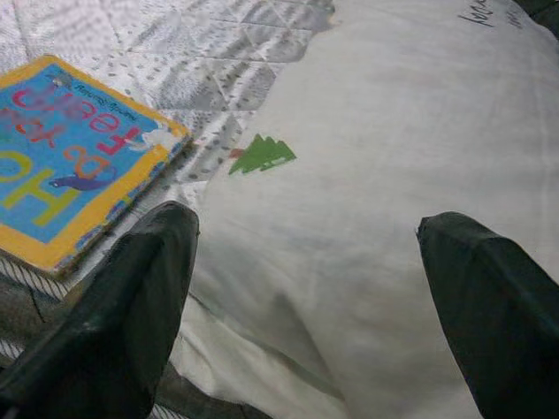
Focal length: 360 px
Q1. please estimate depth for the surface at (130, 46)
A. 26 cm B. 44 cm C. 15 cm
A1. B

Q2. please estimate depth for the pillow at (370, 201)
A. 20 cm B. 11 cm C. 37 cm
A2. A

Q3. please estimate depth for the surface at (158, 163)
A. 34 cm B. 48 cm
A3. A

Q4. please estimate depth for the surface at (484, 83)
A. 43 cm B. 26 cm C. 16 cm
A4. B

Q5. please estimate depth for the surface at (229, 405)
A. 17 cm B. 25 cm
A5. B

